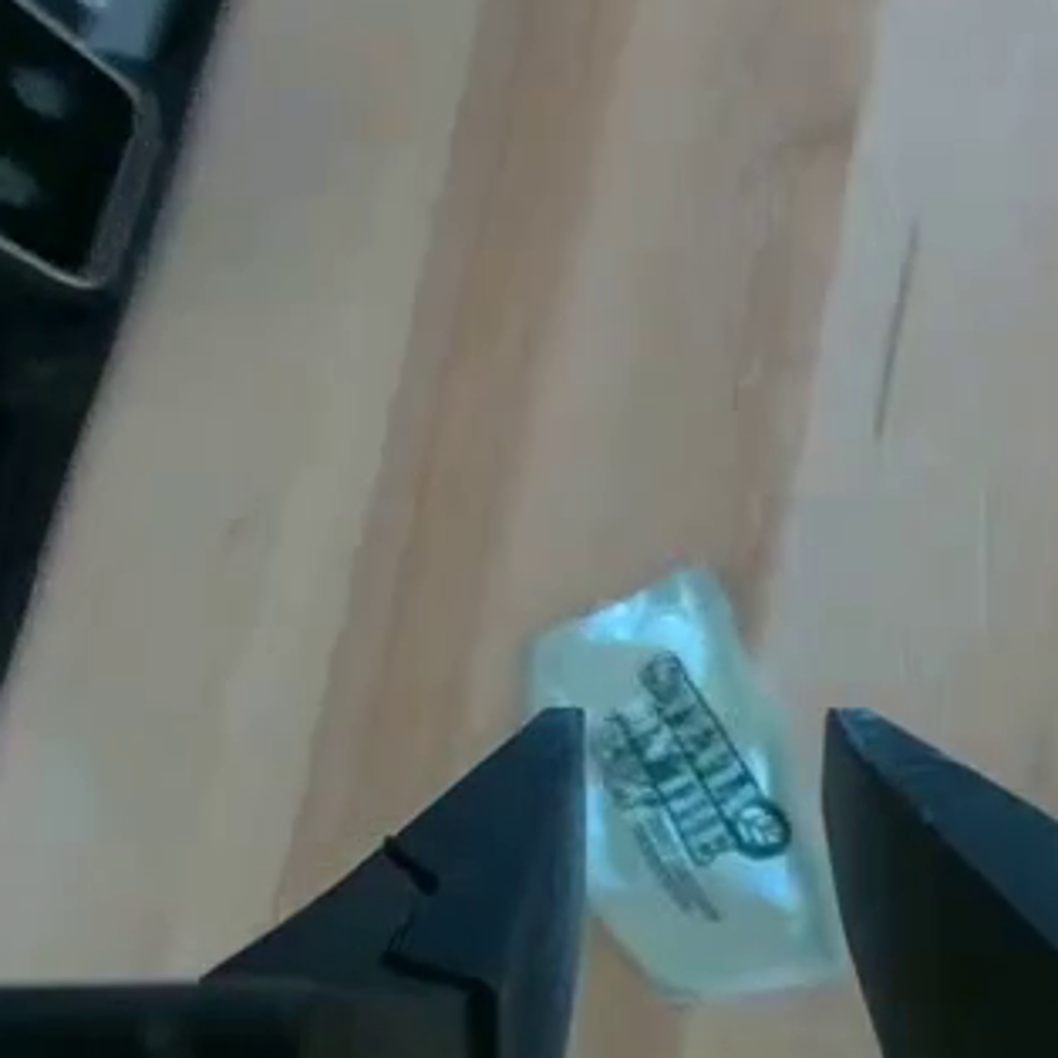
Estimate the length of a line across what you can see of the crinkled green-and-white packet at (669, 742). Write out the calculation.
Real size: about 5.7 cm
Edge pixels: (626, 598), (744, 992)
Apparent size = sqrt((744 - 626)^2 + (992 - 598)^2) = 411 px
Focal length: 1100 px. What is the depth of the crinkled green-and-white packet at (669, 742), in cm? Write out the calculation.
Distance = focal length * real size / apparent size = 1100 * 5.7 / 411 = 15.3 cm
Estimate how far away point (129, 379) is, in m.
0.214
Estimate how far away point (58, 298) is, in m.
0.208
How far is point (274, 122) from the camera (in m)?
0.220
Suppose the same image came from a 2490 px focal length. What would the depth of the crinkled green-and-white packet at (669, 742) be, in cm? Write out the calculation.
Distance = focal length * real size / apparent size = 2490 * 5.7 / 411 = 34.5 cm
